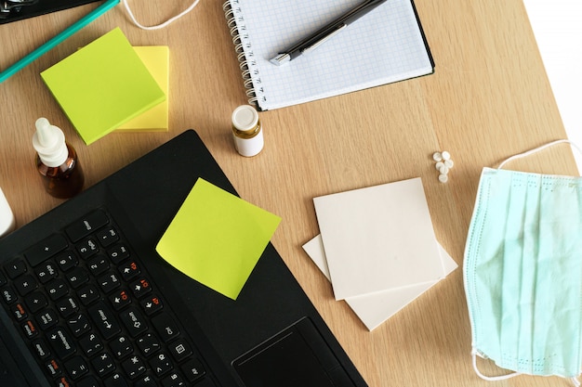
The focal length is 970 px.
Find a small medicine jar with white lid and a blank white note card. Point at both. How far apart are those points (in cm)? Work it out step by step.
Small medicine jar with white lid: at (247, 131), depth ≈ 64.0 cm
Blank white note card: at (378, 238), depth ≈ 66.2 cm
Difference across the image ≈ 11.5 cm
Depth difference = 66.2 - 64.0 = 2.2 cm
Total distance = sqrt(difference across the image^2 + depth difference^2) = sqrt(11.5^2 + 2.2^2) = 11.7 cm
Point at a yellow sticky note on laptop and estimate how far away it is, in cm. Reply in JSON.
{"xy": [217, 238], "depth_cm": 65.0}
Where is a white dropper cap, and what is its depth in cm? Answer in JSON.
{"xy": [49, 143], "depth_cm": 60.1}
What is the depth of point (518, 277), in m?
0.664
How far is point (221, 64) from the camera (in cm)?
69.5
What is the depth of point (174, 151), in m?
0.663
